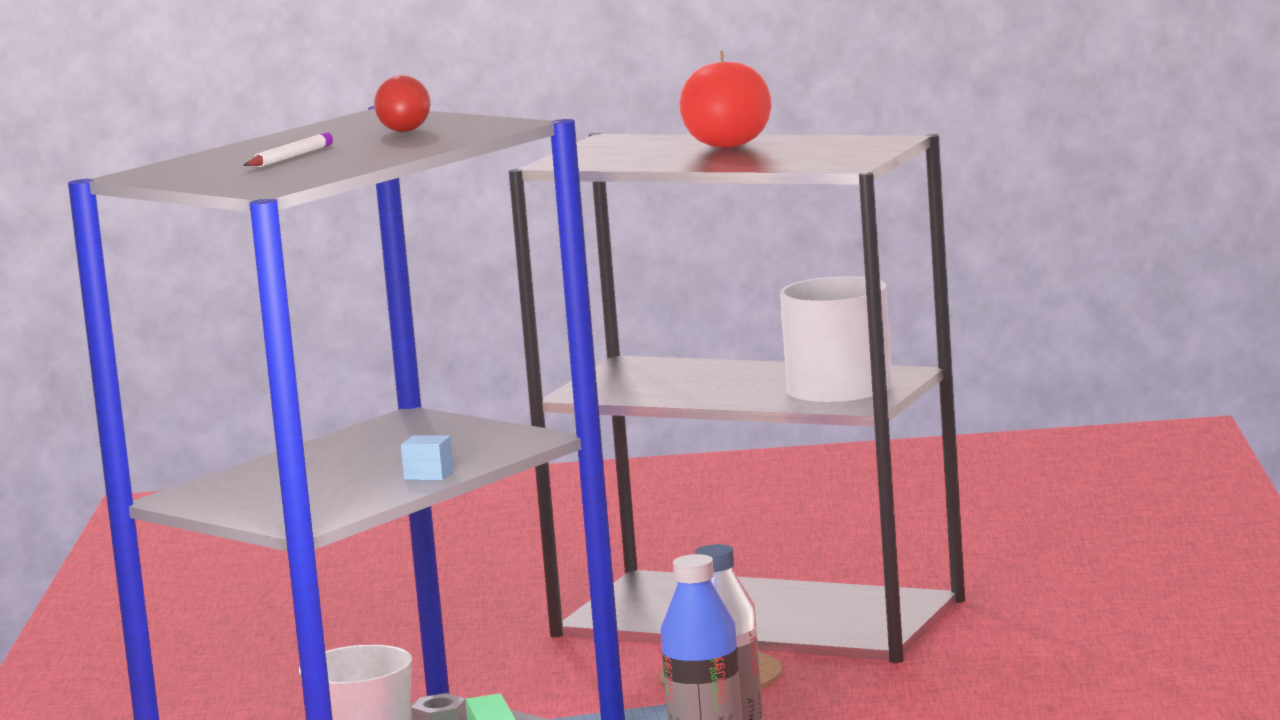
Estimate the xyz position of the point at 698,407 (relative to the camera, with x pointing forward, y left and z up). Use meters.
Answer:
(2.767, -0.049, -0.040)

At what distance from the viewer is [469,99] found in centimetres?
527.8

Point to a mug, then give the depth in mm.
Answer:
(830, 339), 2738 mm

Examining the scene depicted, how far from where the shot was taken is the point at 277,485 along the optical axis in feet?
8.113

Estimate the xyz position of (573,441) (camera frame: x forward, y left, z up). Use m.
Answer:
(2.529, 0.051, -0.063)

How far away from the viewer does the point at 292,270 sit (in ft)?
17.264

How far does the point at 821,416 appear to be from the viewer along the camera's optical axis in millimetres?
2717

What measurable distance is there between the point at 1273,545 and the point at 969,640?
352mm

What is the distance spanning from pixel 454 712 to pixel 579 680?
0.163 m

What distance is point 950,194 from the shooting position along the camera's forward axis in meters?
5.533

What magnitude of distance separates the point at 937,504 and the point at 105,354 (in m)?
1.021

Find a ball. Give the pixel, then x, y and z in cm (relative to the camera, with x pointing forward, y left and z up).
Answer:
[402,103], at (246.6, 17.8, 19.2)

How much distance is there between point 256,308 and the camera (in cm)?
526.0

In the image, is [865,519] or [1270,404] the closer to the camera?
[865,519]

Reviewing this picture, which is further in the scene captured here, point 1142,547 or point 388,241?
point 1142,547

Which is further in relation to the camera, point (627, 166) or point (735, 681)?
point (627, 166)

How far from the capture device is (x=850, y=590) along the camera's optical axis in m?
2.907

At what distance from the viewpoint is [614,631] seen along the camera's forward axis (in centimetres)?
257.4

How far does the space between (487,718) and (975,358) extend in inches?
123.51
